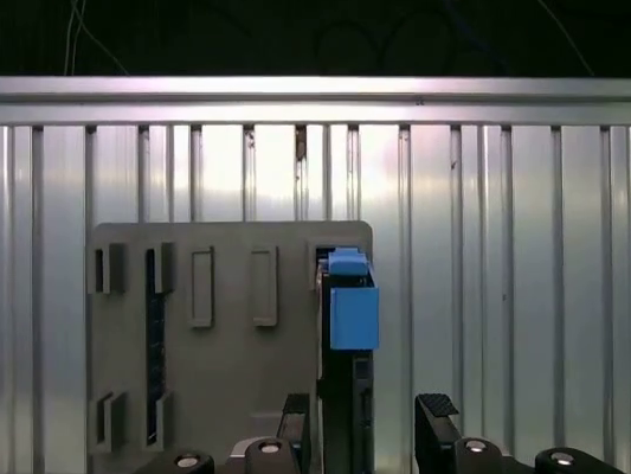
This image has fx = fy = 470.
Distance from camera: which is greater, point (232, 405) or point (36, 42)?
Point (36, 42)

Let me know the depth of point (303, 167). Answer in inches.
Approx. 14.4 inches

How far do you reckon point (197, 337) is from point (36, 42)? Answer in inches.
Approx. 47.4 inches

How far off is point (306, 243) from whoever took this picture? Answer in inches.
Approx. 13.8 inches

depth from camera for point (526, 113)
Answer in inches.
Approx. 14.1 inches

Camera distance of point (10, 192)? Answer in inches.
Approx. 14.3 inches

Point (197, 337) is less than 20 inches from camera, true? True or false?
True

